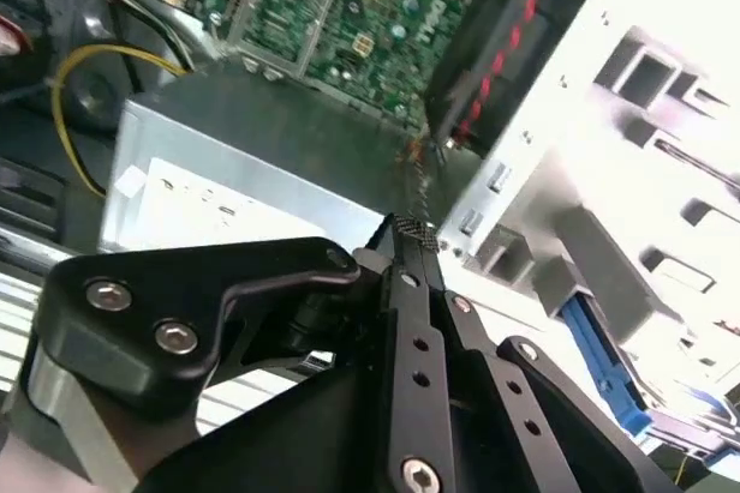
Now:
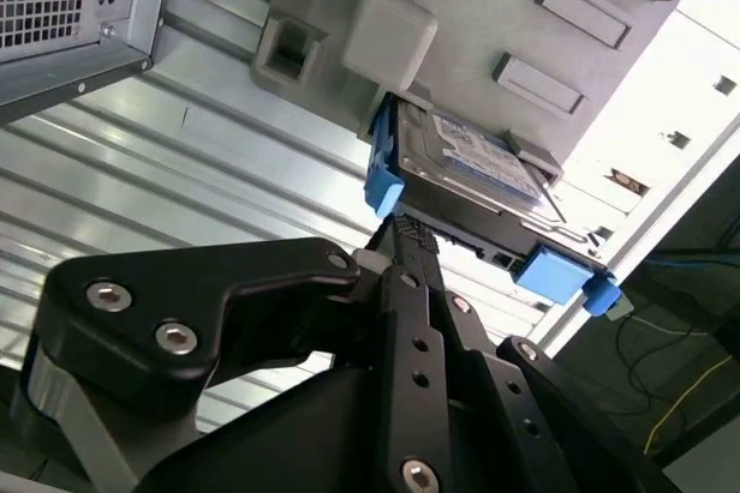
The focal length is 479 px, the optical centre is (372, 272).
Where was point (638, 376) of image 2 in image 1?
hidden
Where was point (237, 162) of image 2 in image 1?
hidden
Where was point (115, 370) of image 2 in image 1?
on the gripper
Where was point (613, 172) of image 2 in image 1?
[723, 321]
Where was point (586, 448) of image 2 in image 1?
on the gripper
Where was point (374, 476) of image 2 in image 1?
on the gripper
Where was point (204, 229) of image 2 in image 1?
hidden
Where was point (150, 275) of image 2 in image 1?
on the gripper
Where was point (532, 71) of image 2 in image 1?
[679, 266]
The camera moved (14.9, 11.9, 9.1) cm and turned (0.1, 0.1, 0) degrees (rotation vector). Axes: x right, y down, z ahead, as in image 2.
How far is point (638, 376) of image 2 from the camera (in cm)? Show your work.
In image 1: hidden, so can't triangulate
Depth by eye ~ 150.5 cm
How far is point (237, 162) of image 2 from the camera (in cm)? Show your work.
In image 1: hidden, so can't triangulate
Depth by eye ~ 34.8 cm
